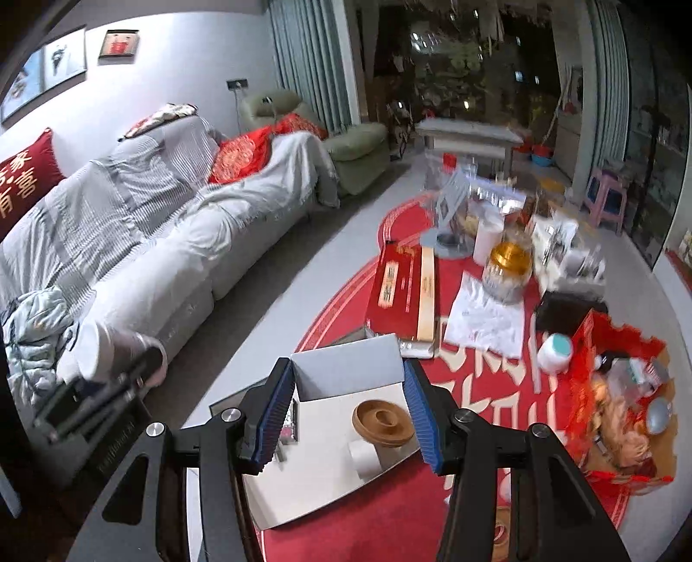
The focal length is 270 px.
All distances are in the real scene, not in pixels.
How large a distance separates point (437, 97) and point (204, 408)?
4.16 metres

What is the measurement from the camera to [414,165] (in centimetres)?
250.6

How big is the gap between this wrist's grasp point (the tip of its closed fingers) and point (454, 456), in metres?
0.08

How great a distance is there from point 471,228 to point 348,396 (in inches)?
21.75

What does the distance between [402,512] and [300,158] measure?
1.48 m

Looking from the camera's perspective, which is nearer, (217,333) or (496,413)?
(496,413)

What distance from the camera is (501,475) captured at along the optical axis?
25.9 cm

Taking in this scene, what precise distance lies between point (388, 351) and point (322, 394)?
0.04 metres

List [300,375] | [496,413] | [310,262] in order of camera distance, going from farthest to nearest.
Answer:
[310,262] > [496,413] > [300,375]

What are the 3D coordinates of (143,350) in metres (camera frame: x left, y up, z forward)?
(0.142, -0.038, 0.142)

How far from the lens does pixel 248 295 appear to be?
124.4 cm

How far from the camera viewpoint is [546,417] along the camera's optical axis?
0.988 feet

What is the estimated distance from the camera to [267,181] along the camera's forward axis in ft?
3.83

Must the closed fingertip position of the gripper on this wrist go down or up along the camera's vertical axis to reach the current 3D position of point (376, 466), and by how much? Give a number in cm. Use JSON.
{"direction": "down", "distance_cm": 16.4}

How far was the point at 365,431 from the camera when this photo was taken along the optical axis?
0.29 meters

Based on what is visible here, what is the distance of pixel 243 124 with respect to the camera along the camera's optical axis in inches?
68.04

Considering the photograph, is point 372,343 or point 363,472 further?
point 363,472

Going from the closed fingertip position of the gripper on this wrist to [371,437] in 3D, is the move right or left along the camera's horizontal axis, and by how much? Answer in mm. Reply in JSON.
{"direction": "right", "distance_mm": 26}

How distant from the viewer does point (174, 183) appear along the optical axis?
1.12 metres

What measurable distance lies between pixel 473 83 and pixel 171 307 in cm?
410.5

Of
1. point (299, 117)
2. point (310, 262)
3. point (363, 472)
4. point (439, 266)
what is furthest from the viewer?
point (299, 117)

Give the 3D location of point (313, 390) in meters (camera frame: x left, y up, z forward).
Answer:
(0.016, -0.042, 0.114)

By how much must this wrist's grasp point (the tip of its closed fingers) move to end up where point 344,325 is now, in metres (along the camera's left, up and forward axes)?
(0.009, -0.019, 0.368)

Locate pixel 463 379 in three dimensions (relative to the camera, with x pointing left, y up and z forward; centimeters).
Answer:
(-18.3, -13.4, 38.2)

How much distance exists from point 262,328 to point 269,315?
0.07 metres

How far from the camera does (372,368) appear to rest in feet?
0.38

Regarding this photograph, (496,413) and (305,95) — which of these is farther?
(305,95)
